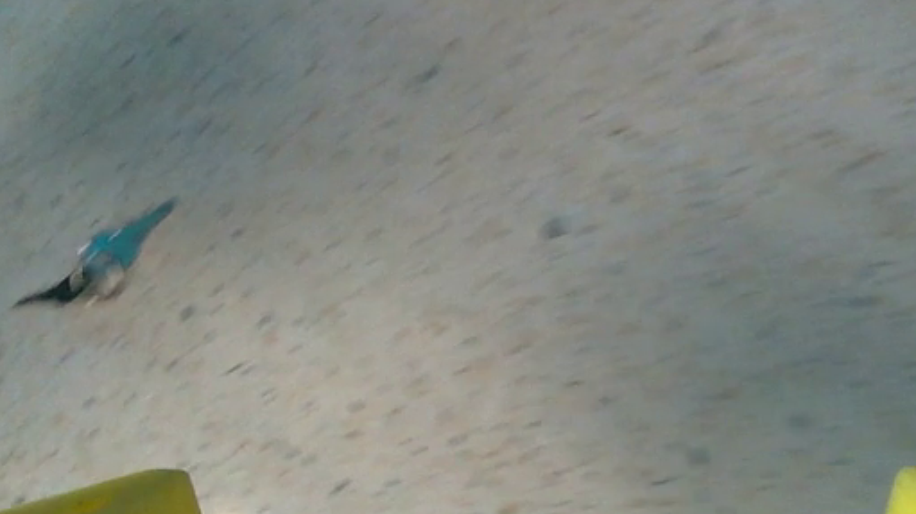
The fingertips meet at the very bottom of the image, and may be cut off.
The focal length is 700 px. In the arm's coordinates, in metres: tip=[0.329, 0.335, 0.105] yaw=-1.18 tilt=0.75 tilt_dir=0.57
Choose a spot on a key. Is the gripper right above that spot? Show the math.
Key: at (103, 262)
Going straight down, the gripper lands at: (598, 475)
Offset right in the picture ≈ -0.158 m
Offset up in the picture ≈ 0.064 m
Picture right, in the arm's axes = (cos(yaw), sin(yaw)) = (cos(-1.18), sin(-1.18)) = (0.381, -0.925)
Picture up, in the arm's axes = (-sin(yaw), cos(yaw)) = (0.925, 0.381)
Move = offset right · picture right + offset up · picture up = -0.158 · (0.381, -0.925) + 0.064 · (0.925, 0.381) = (-0.001, 0.171) m
Goal = tip + move = (0.329, 0.335) + (-0.001, 0.171) = (0.328, 0.506) m
Length of the move = √((-0.001)² + 0.171²) = 0.171 m
Lined up (within 0.02 m)? 0.171 ≥ 0.02, so no
